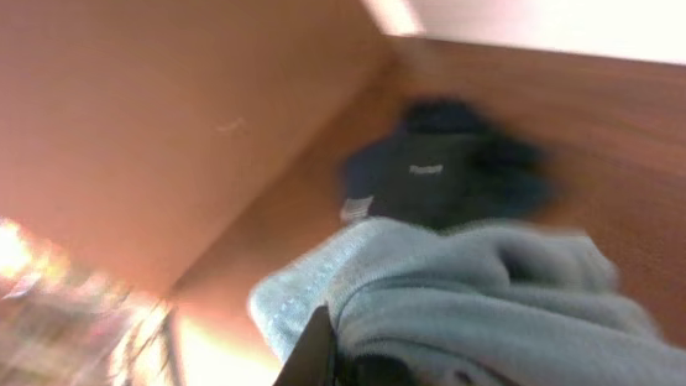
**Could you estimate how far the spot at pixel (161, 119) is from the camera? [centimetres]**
The camera is 71.9 centimetres from the spot at pixel (161, 119).

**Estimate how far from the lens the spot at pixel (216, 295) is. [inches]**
Close to 30.0 inches.

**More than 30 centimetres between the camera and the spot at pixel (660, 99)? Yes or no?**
yes

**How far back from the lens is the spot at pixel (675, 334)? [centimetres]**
It's about 34.2 centimetres away.

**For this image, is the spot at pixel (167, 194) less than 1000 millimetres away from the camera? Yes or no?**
yes

